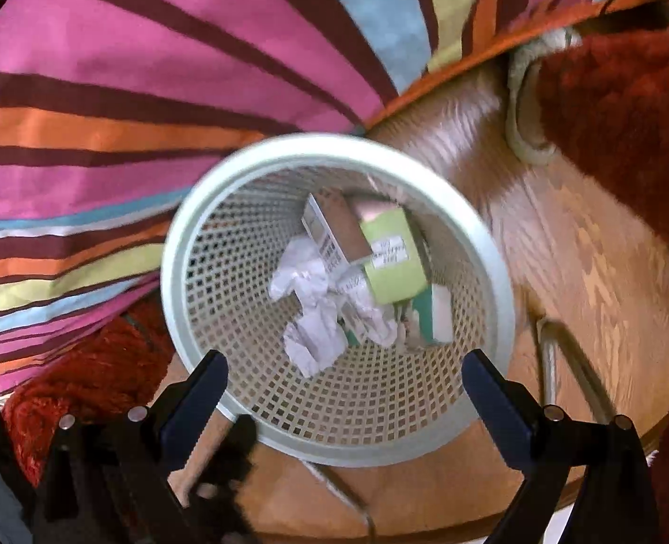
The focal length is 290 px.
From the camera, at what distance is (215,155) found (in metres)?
0.14

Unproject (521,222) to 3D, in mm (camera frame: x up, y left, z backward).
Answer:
(64, -243, -317)

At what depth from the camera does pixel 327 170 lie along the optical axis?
17.9 cm

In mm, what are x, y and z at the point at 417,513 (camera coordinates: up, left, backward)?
(-641, -211, -547)

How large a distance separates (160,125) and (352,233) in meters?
0.19

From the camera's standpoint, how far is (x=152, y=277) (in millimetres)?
264

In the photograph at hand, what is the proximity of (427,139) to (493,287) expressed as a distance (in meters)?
0.25

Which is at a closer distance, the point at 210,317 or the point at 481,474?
the point at 210,317

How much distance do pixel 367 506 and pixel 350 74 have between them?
85.4 centimetres

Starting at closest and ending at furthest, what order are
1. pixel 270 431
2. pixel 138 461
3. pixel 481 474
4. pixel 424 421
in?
pixel 138 461, pixel 424 421, pixel 270 431, pixel 481 474

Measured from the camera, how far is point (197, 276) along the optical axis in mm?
216

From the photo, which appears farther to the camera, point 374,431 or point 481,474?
point 481,474

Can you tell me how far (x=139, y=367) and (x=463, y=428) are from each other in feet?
1.14

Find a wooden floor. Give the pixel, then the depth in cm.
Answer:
[592, 262], 29.6 cm

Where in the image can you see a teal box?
(432,319)

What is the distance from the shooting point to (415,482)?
0.51 metres

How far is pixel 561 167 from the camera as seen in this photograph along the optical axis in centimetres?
27.7

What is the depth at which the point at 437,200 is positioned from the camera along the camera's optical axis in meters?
0.13

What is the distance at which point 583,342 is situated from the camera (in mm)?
329
